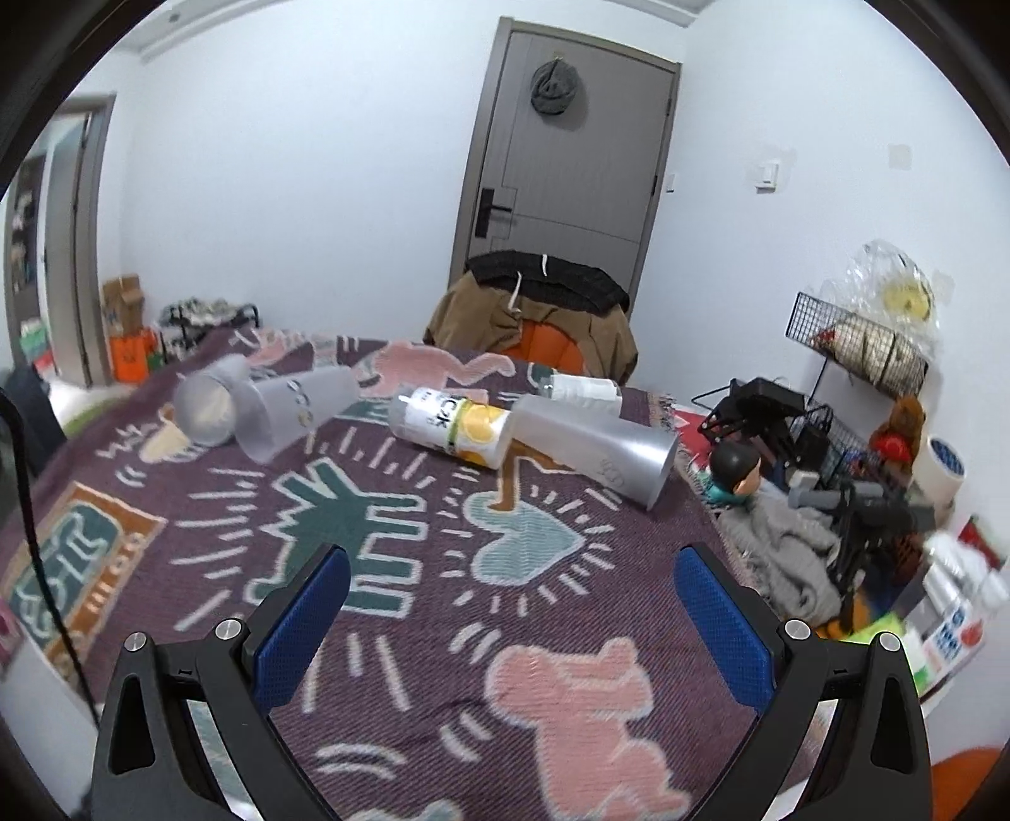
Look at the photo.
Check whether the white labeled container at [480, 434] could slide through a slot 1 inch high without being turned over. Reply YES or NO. NO
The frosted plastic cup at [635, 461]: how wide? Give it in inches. 2.7 inches
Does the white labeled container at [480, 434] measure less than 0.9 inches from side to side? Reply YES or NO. NO
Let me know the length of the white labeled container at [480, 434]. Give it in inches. 5.3 inches
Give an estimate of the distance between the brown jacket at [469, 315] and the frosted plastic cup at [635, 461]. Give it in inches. 33.2 inches
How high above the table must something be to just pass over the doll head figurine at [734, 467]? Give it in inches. 2.9 inches
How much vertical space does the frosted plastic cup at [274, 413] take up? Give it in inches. 3.0 inches
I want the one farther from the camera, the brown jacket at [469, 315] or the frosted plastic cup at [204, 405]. the brown jacket
